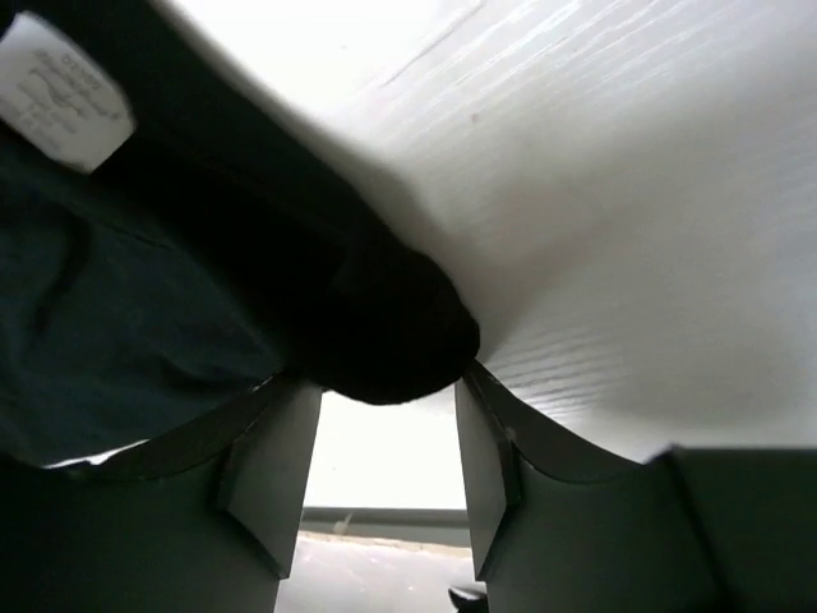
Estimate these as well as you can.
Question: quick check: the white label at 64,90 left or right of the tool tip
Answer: left

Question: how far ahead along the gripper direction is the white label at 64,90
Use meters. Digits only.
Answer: 0.026

